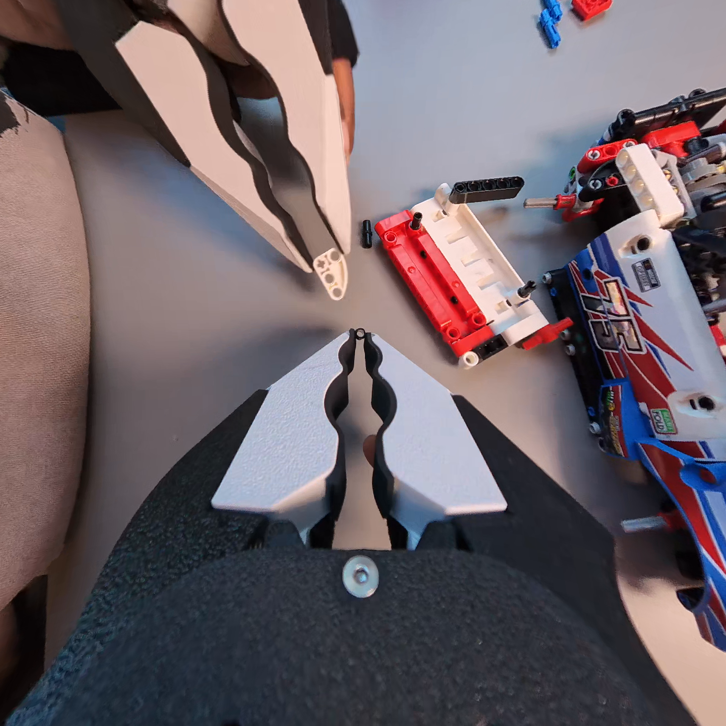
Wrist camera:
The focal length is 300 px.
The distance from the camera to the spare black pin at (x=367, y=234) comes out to 18.1 cm.
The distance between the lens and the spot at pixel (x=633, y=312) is 12.6 cm.
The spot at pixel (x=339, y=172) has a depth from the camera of 13.0 cm.
